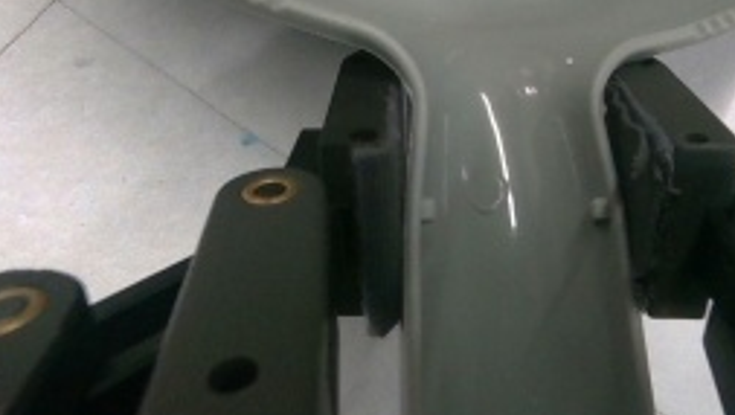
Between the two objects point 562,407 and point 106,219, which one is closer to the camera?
point 562,407

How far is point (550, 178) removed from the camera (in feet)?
0.276

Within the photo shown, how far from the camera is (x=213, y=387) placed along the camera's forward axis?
0.054m

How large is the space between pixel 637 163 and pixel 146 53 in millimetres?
86

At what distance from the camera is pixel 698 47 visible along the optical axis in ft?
0.414

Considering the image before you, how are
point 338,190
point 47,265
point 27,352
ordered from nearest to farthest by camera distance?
point 27,352, point 338,190, point 47,265

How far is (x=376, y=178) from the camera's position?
7.6 cm

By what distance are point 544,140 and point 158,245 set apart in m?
0.066

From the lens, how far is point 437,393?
3.03 inches

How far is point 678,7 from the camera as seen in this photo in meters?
0.101

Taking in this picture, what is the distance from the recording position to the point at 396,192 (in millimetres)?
79

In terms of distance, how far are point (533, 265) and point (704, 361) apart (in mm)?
61

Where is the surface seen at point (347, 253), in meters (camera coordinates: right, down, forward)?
(-0.002, 0.006, 0.081)

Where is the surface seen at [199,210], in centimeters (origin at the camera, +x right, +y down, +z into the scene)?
(-2.8, 0.0, 11.3)

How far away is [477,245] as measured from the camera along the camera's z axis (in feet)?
0.269

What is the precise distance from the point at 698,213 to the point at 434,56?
0.155 ft

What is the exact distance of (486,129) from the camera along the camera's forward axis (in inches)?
3.47

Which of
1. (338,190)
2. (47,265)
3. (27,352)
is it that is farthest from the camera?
(47,265)

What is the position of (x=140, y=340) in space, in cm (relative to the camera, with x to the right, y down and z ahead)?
(-2.3, 1.4, 7.1)

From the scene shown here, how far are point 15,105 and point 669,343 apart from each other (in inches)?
4.88

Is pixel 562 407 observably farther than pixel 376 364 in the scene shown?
No

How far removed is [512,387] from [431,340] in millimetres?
11
